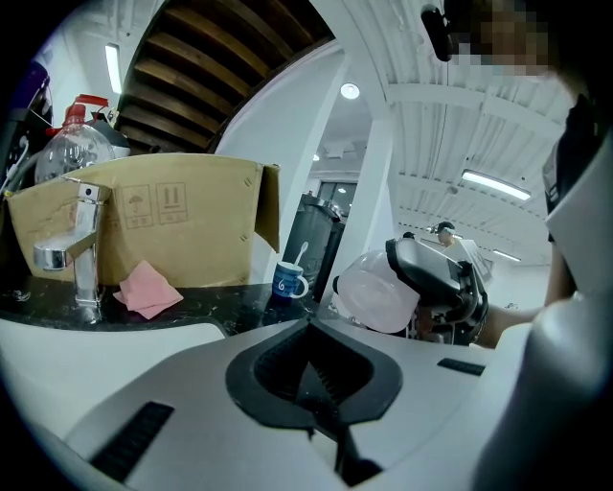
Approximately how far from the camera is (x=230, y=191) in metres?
0.247

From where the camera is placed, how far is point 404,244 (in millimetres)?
90

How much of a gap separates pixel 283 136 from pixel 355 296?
1.043 m

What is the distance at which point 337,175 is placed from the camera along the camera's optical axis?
3654mm

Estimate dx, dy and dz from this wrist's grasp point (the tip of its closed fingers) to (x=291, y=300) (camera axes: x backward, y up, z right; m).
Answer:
(-0.278, -0.097, -0.050)

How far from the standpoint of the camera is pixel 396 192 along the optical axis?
3.214 m

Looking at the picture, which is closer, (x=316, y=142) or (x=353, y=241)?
(x=316, y=142)

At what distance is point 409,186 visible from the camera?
2.813m

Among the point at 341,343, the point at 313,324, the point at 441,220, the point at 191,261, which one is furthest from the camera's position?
the point at 441,220

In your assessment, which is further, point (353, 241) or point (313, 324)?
point (353, 241)

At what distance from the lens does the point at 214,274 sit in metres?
0.304

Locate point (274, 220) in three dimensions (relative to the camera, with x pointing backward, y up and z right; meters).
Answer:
(-0.379, 0.071, -0.087)

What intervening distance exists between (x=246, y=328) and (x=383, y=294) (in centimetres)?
23.0

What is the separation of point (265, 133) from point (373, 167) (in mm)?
1078

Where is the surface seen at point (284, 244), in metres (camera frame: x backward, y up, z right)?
(-0.775, 0.014, -0.118)

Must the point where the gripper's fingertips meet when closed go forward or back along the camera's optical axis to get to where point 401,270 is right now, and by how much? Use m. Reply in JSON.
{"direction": "back", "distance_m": 0.026}

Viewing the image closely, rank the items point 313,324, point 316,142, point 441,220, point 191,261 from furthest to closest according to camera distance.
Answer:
point 441,220
point 316,142
point 191,261
point 313,324

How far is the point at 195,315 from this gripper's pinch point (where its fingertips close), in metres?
0.230

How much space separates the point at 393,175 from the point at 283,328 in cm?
342.7

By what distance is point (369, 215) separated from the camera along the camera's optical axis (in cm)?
129.4

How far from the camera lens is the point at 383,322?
0.389ft

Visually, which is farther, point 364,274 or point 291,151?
point 291,151

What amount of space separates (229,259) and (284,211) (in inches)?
17.76

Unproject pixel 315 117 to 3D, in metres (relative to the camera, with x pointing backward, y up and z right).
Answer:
(-0.676, 0.752, 0.052)

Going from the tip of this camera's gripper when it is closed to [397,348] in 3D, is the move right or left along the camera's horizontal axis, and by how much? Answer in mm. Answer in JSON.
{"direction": "right", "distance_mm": 40}

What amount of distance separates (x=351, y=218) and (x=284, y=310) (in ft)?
4.078

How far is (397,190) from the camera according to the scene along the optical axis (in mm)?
3162
